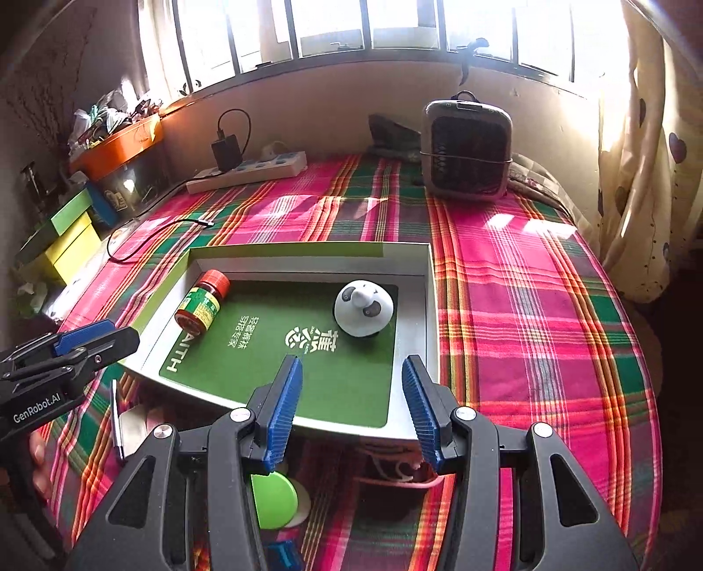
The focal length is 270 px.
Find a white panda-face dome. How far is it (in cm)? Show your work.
Position in the image: (364, 308)
Opposite edges: (345, 333), (379, 285)
Size in pixels = sqrt((379 - 345)^2 + (333 - 285)^2) = 59 px
Physical size ≈ 4.2 cm
Depth = focal length * physical size / size in pixels = 270 * 4.2 / 59 = 19.2 cm
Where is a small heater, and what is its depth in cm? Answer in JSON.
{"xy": [466, 149], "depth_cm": 27.3}
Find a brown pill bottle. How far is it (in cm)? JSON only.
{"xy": [202, 303], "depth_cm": 20.0}
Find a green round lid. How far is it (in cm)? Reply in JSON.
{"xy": [275, 501], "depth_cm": 10.0}
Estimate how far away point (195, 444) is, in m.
0.06
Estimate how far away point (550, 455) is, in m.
0.05
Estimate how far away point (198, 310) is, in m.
0.20
